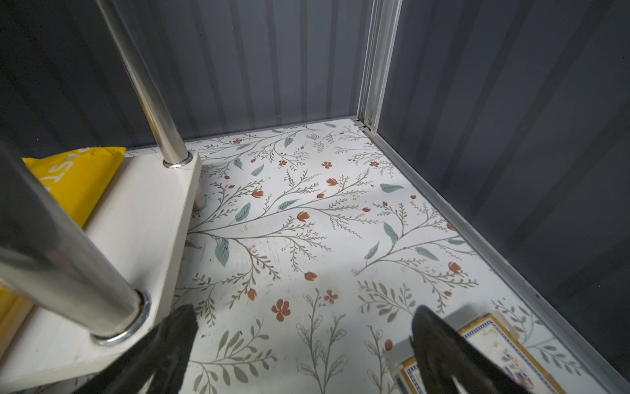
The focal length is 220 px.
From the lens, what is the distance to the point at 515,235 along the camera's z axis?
0.250 metres

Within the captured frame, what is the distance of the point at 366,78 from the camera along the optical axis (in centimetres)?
45.8

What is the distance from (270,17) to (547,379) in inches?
19.30

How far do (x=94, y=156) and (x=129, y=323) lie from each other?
16.7 cm

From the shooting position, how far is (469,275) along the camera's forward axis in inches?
8.44

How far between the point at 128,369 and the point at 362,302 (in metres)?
0.178

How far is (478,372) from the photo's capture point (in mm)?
63

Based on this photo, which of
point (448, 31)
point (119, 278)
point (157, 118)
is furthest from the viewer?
point (448, 31)

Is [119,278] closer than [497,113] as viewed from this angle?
Yes

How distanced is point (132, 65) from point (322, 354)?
0.267 m

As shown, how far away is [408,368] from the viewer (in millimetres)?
149

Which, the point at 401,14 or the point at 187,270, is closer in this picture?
the point at 187,270

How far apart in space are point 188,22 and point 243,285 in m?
0.375

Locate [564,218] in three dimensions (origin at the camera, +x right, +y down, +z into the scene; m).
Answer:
(0.246, 0.024, 0.207)

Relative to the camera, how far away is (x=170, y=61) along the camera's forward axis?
36.6cm

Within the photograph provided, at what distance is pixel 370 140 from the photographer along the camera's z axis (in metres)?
0.407

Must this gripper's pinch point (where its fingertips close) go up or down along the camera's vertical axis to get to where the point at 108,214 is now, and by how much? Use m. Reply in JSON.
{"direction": "up", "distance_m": 0.033}

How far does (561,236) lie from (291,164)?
0.313m

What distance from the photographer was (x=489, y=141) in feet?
0.867

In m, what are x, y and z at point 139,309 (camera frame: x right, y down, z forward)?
(-0.096, 0.064, 0.129)

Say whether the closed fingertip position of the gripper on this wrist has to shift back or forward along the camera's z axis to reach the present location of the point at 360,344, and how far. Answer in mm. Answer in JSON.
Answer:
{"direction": "forward", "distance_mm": 81}

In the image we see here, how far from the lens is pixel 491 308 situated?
0.192 meters

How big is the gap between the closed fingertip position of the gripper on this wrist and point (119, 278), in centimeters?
10.2

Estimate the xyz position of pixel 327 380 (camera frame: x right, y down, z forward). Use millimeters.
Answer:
(18, 128, 160)

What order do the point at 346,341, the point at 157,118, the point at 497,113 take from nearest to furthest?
the point at 346,341
the point at 157,118
the point at 497,113

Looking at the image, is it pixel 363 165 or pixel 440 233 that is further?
pixel 363 165

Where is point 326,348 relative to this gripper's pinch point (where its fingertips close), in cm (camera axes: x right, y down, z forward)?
(1.9, 6.5, 8.0)
